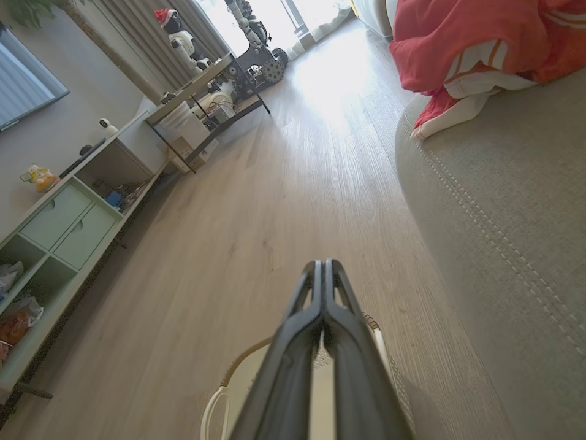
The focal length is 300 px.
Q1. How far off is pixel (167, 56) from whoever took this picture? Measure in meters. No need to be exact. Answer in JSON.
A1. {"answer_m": 3.4}

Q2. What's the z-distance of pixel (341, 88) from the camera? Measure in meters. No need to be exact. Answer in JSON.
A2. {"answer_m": 1.8}

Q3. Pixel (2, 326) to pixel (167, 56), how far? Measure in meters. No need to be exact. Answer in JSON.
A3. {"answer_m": 3.0}

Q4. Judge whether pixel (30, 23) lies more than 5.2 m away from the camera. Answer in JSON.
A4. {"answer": false}

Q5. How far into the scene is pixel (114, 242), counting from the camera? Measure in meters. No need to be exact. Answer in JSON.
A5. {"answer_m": 2.2}

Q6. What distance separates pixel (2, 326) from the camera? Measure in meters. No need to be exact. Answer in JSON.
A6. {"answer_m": 1.4}

